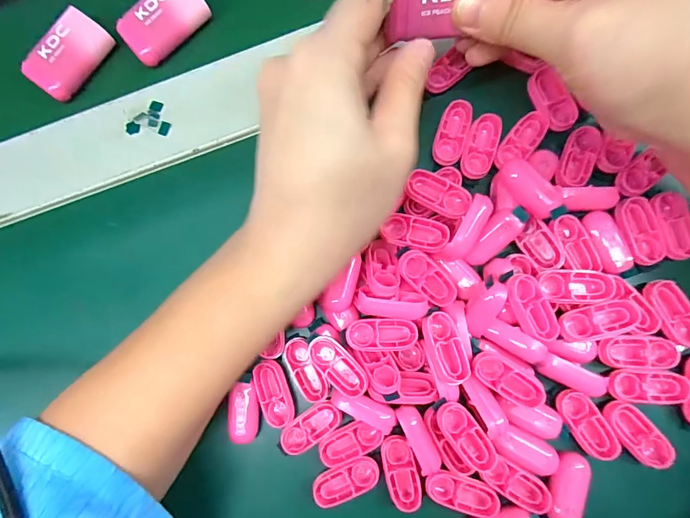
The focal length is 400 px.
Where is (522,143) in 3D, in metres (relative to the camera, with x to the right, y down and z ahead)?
(0.092, -0.059, 0.219)

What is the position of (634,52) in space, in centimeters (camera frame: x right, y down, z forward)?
(10.0, -7.1, 15.0)

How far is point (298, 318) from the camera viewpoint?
20.8 cm

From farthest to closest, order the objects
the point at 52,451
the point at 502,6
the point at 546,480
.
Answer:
the point at 546,480 → the point at 502,6 → the point at 52,451

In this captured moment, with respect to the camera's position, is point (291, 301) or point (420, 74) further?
point (420, 74)

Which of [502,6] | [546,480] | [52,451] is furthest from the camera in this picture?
[546,480]

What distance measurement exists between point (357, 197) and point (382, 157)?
0.017 meters

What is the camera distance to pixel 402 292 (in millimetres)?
201

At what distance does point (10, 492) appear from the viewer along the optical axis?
13.2 cm

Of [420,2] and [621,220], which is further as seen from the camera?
[621,220]

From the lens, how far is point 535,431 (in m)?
0.194

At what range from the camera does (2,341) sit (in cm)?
30.8

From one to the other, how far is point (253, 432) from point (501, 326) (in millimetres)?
135

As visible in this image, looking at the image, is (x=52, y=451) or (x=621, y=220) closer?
(x=52, y=451)

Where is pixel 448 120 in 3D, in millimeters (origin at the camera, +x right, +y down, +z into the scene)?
(55, -74, 224)

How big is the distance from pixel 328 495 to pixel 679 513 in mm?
169

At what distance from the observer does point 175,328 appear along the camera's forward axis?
158 millimetres

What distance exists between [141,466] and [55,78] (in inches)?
8.91

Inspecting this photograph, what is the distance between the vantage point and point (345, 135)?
14.5 cm

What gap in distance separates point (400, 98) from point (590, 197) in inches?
4.56

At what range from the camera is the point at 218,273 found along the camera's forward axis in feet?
0.531

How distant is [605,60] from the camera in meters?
0.153

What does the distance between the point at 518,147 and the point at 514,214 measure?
43 mm
